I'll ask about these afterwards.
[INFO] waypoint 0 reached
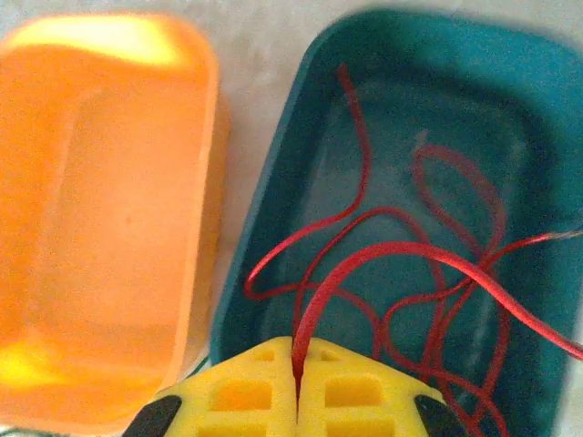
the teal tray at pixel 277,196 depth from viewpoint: 21 centimeters
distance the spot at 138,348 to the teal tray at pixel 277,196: 15 centimeters
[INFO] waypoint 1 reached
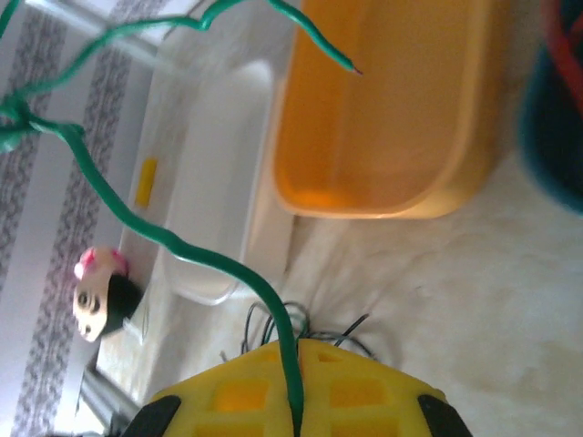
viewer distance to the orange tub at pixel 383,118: 31 centimeters
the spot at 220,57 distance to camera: 56 centimeters
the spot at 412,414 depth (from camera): 6 centimeters
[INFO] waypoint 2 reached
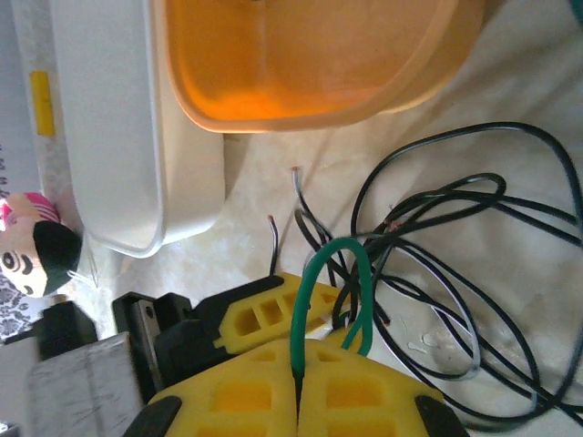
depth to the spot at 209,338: 15 centimeters
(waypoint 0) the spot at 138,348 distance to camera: 25 centimeters
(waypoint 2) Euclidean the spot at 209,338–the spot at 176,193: 12 centimeters
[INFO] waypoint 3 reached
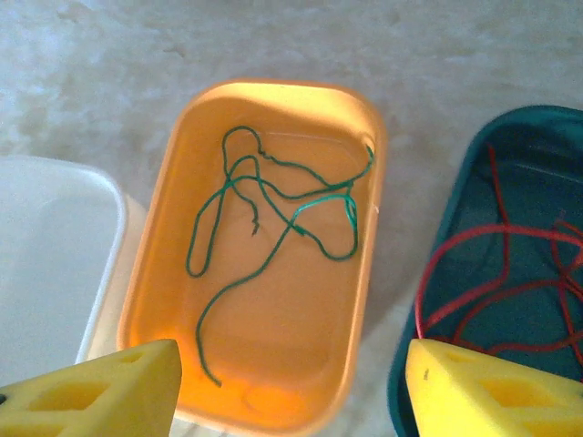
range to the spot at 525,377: 7 centimeters
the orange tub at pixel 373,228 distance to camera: 23 centimeters
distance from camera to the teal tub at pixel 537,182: 28 centimeters
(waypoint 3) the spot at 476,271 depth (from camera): 27 centimeters
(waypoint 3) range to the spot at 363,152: 30 centimeters
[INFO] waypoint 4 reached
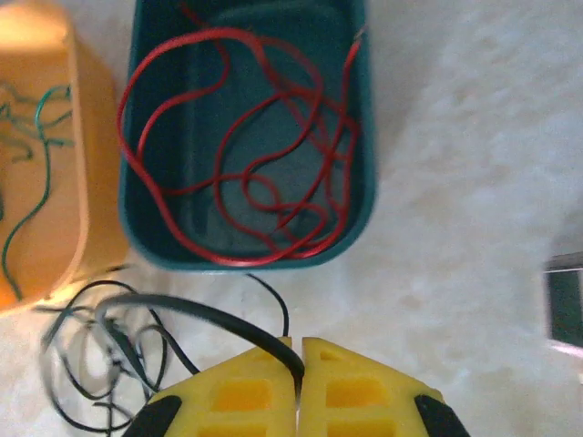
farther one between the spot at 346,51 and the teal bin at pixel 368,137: The spot at 346,51
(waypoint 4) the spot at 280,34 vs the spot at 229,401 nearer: The spot at 229,401
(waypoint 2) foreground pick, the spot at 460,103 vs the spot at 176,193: The spot at 460,103
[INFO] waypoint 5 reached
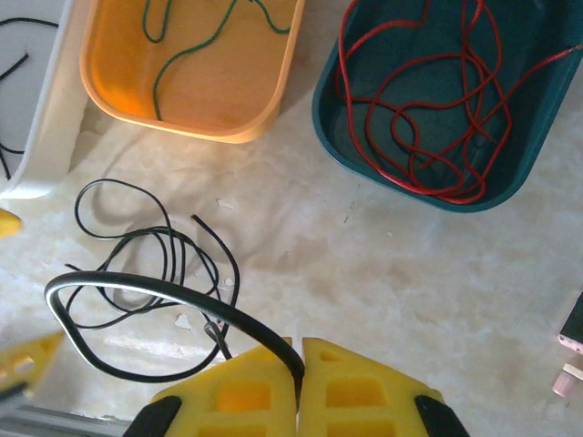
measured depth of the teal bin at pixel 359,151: 26 centimeters
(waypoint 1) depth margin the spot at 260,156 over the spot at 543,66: 15 centimeters
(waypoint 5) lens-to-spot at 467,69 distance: 32 centimeters
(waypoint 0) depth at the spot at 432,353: 22 centimeters
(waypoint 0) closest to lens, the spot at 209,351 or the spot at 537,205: The spot at 209,351
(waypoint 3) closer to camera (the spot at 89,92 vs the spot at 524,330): The spot at 524,330
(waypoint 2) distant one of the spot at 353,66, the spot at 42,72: The spot at 42,72
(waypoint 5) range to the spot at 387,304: 32 centimeters
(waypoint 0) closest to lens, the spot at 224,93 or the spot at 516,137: The spot at 516,137
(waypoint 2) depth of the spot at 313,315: 15 centimeters
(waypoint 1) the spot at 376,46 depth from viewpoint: 32 centimeters
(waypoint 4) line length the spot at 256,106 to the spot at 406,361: 22 centimeters
